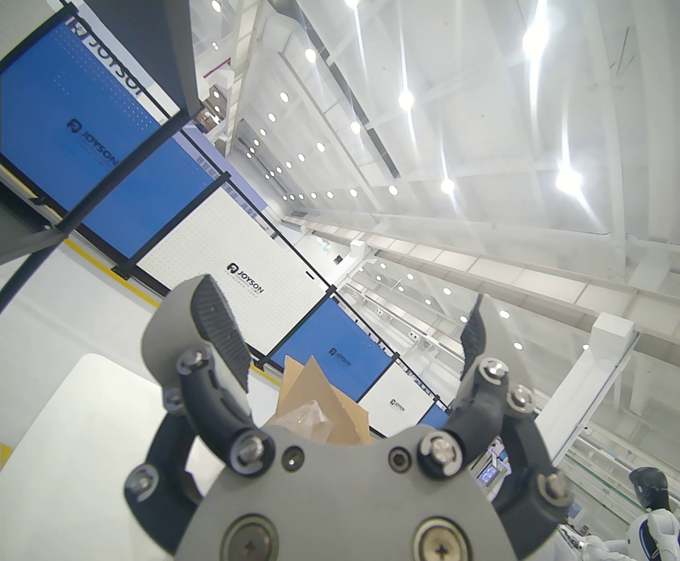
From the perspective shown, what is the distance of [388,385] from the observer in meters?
3.550

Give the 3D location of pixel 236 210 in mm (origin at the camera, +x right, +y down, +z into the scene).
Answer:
(-979, -621, 2210)

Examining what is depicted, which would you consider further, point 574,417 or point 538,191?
point 538,191

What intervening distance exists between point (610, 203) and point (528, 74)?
3.508 m

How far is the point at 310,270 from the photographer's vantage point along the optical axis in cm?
264.4

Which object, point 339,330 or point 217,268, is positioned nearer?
point 217,268

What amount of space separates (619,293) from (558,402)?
343.7 centimetres

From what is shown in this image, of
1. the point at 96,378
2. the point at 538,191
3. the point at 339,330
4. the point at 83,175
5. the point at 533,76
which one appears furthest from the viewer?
the point at 538,191

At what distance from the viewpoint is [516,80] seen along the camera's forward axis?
5092 millimetres

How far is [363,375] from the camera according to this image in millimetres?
3317

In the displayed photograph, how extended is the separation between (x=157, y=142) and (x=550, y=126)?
756.7 centimetres

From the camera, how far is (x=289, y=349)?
2.789m

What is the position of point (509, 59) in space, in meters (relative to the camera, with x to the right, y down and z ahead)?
(3.357, -4.604, 4.879)

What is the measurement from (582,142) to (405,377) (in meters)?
6.264

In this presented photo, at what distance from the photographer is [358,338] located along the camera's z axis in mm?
3117

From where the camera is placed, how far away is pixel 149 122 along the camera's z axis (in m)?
1.785

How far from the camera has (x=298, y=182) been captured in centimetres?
1329.9

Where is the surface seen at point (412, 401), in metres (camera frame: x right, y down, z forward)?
(0.994, 1.853, 3.855)

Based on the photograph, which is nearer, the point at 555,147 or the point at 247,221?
the point at 247,221

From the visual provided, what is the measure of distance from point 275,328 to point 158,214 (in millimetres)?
1458

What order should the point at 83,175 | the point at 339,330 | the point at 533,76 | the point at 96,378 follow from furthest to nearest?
the point at 533,76 > the point at 339,330 > the point at 83,175 > the point at 96,378

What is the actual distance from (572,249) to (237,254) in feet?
28.972

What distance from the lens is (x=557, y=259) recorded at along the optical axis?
7553mm
